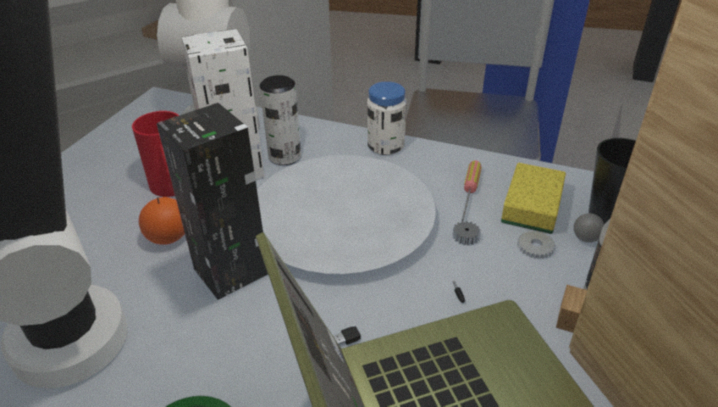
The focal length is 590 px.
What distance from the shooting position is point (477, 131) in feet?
6.366

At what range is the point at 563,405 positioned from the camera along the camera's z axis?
589 mm

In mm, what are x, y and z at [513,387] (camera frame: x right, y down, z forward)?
(157, 188, 605)

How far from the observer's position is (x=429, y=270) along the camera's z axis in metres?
0.755

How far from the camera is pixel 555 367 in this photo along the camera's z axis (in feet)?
2.047

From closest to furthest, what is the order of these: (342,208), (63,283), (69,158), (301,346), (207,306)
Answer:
(301,346)
(63,283)
(207,306)
(342,208)
(69,158)

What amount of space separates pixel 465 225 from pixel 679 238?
353mm

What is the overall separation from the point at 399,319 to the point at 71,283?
1.149 feet

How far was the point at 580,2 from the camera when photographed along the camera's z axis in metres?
1.903

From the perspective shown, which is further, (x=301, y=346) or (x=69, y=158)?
(x=69, y=158)

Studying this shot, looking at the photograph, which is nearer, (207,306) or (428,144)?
(207,306)

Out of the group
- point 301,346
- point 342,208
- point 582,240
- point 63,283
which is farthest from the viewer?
point 342,208

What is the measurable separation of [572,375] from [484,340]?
0.097 m

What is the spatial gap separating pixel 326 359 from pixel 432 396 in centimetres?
16.2

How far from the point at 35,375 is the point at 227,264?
22.3 cm

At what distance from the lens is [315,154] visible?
965 millimetres

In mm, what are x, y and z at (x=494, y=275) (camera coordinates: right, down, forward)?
(170, 90, 748)

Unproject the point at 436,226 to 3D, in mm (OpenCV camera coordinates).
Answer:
(107, 32, 822)

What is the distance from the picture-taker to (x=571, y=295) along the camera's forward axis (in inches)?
26.54

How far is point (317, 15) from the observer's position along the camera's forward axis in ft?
5.703

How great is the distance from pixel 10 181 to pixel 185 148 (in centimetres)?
15.3

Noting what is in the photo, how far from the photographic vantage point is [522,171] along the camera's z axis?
86.4 cm

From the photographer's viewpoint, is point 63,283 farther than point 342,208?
No
